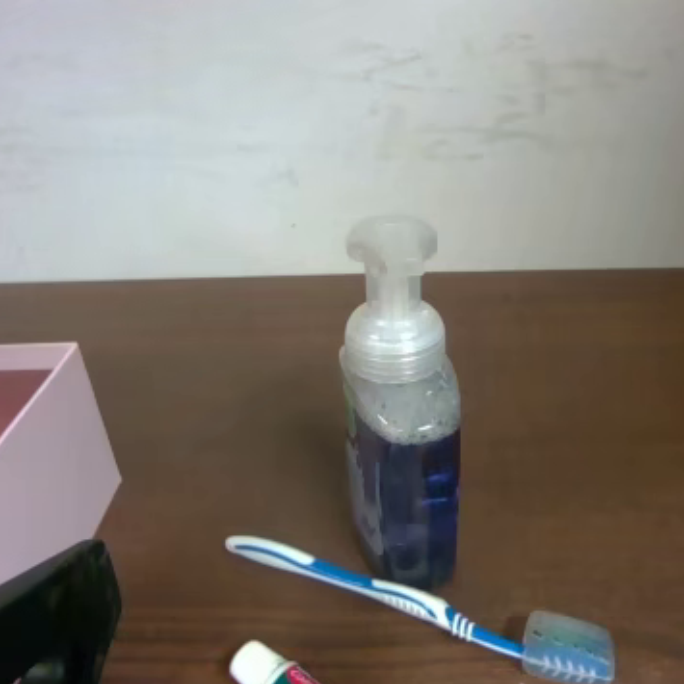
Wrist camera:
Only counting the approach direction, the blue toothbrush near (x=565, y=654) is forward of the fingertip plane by 10.5 centimeters.
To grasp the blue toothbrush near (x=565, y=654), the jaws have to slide right.
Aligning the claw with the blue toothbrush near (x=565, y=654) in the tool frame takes 5.9 centimeters to the right and 14.6 centimeters down.
